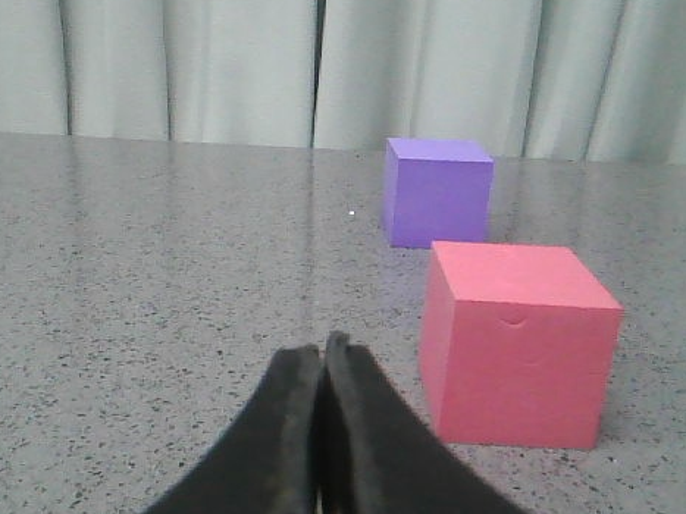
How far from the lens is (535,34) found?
2.228ft

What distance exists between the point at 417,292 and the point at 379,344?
0.221 ft

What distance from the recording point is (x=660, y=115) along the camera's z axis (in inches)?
28.69

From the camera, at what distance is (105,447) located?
263 mm

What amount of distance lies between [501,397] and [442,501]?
0.672 feet

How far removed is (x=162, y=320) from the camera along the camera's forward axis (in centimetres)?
35.6

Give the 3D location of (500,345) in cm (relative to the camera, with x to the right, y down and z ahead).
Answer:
(5.7, 3.2, 26.4)

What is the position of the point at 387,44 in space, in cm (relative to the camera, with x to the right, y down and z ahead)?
(4.3, -20.5, 69.1)

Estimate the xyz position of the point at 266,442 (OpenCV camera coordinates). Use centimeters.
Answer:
(-0.9, 2.2, 8.6)

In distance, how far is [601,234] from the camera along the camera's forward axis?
52.1 cm

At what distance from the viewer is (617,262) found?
472 mm

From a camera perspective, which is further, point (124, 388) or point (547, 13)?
point (547, 13)

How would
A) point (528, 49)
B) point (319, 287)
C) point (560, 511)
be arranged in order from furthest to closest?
point (528, 49) → point (319, 287) → point (560, 511)

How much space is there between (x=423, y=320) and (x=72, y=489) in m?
0.156

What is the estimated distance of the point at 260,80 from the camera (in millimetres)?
690

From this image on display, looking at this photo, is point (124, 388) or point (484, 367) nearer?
point (484, 367)

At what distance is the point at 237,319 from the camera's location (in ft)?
1.190

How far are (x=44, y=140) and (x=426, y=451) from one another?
68.9cm

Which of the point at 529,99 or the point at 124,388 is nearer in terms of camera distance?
the point at 124,388

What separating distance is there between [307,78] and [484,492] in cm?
64.6

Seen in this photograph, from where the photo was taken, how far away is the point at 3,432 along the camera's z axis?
26.7 centimetres

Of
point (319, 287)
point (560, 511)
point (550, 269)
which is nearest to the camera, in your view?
point (560, 511)

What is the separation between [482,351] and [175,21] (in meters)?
0.523
